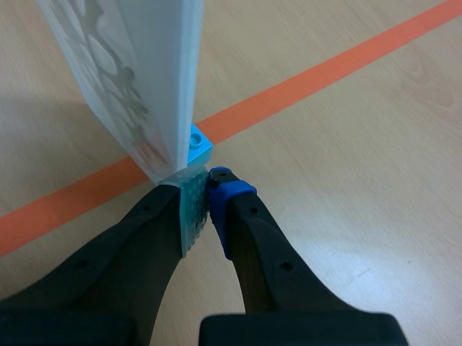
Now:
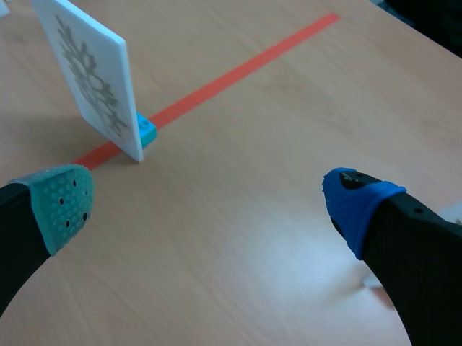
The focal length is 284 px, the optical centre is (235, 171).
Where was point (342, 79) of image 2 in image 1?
out of view
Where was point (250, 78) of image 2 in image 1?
[369, 72]
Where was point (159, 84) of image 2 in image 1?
[222, 64]
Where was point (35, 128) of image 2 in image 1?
[9, 116]
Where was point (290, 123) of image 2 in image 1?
[433, 163]
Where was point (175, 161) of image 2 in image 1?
hidden
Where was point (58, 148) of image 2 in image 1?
[40, 159]
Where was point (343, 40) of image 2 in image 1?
out of view
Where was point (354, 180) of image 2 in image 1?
on the gripper
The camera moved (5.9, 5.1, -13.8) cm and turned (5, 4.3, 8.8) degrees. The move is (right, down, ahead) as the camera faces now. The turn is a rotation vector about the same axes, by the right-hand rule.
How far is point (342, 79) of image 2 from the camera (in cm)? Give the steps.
In image 1: out of view, so can't triangulate
Depth by eye: about 40.1 cm
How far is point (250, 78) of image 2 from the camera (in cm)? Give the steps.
In image 1: (369, 72)
Lens distortion: small
With the camera's turn undone = (369, 72) rotated by (-5, -4.3, -8.8) degrees = (327, 85)
Parallax in x = 327 - 250 = 77 px
Pixels from centre = 327 - 235 = 92 px
Depth = (focal length * move right - pixels from centre * move ahead) / parallax = (284 * 5.9 - 92 * (-13.8)) / 77 = (1675.6 - (-1269.6)) / 77 = 2945.2 / 77 = 38.2 cm
